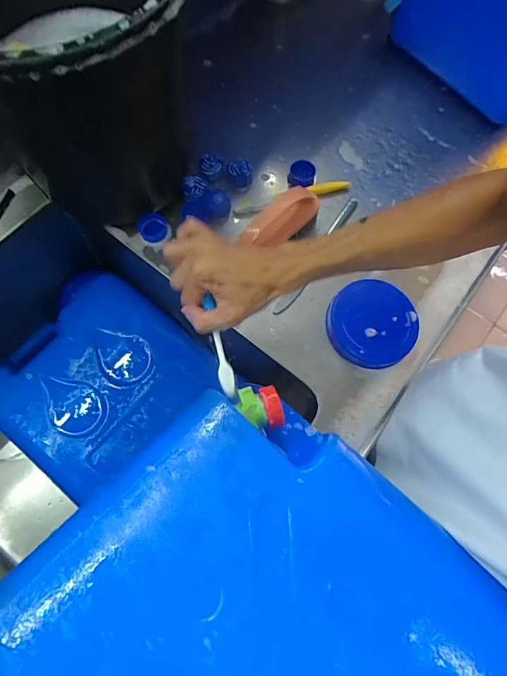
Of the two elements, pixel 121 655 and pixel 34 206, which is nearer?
pixel 121 655

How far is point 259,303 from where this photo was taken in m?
0.382

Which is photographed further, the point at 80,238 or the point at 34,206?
the point at 80,238

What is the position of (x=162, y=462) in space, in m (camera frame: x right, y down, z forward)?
(-0.076, 0.104, 0.330)

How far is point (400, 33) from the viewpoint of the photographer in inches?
26.33

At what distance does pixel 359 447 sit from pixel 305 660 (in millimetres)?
263

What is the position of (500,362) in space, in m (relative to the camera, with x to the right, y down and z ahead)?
(0.223, 0.022, 0.357)

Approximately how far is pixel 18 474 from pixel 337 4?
1.087 m

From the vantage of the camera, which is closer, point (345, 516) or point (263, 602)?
point (263, 602)

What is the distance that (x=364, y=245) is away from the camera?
371mm

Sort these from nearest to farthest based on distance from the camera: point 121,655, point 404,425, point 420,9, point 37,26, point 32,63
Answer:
1. point 121,655
2. point 32,63
3. point 404,425
4. point 37,26
5. point 420,9

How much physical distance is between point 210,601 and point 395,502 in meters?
0.162

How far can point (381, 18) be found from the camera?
0.707 m

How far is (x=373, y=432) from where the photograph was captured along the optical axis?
0.497 m

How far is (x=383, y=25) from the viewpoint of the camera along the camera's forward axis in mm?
721

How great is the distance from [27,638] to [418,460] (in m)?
0.365

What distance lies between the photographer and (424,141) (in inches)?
25.52

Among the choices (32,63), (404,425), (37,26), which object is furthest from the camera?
(37,26)

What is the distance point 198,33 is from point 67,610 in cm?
80.4

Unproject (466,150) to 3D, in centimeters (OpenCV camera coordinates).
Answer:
(34.9, -30.7, 64.8)

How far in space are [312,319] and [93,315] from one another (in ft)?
1.258

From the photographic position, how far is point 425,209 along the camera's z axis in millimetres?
365

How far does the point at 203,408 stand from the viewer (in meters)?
0.633
